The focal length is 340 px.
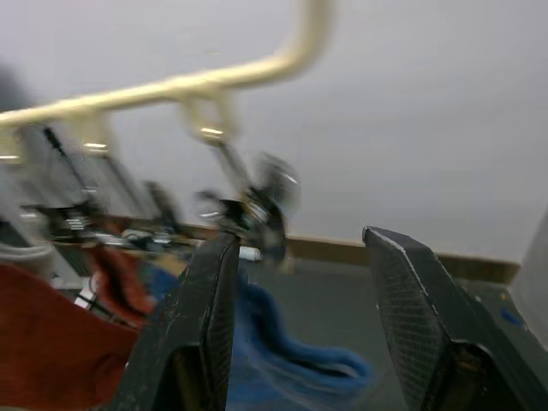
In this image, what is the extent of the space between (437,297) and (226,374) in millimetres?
49

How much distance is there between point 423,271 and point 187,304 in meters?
0.050

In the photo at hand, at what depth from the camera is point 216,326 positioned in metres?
0.067

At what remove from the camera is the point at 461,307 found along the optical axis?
0.064 meters

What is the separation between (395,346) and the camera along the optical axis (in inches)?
3.13

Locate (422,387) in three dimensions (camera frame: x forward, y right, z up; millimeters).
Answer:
(67, 30, -37)

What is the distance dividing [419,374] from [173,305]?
5.2 centimetres

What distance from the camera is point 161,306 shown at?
0.069m

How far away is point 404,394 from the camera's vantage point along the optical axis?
75mm

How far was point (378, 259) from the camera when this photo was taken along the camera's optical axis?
0.313ft

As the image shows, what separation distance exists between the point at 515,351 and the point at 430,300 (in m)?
0.016

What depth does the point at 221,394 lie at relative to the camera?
7.1 centimetres

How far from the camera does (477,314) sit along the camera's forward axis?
63mm

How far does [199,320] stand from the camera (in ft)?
0.208

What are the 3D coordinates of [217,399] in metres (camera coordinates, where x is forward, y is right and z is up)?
(0.068, -0.012, -0.040)

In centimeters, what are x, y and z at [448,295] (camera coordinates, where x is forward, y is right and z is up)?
(6.6, 3.5, -1.8)
